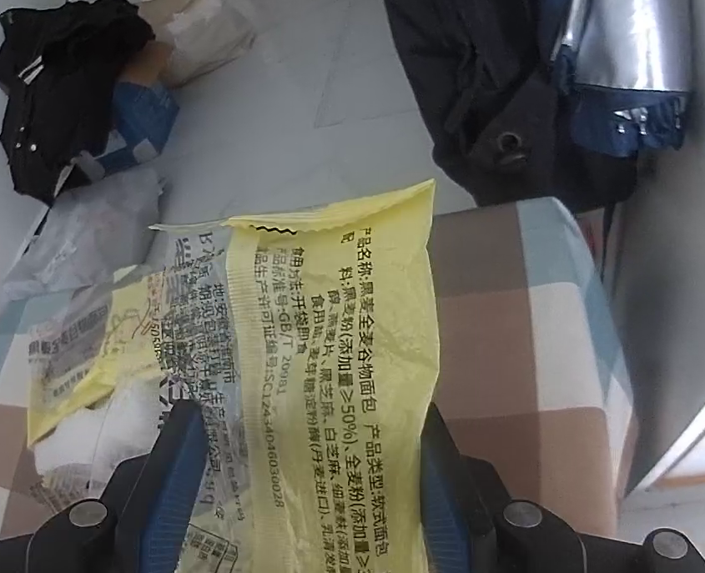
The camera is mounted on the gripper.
### At what distance from the camera does the spot at column 501, row 318 appear?
Roughly 23.5 centimetres.

### Of the spot at column 622, row 78 and the spot at column 105, row 502, is the latter farther from the camera?
No.

### Give me the range from the camera to the spot at column 368, row 7.
Roughly 142.6 centimetres.

### what depth is the spot at column 400, row 347 at
Roughly 10.5 centimetres.

### Camera-to-spot at column 525, row 354 range?
Roughly 22.1 centimetres.

### Please report the distance between the lens and the spot at column 672, row 540.
Roughly 6.6 centimetres.

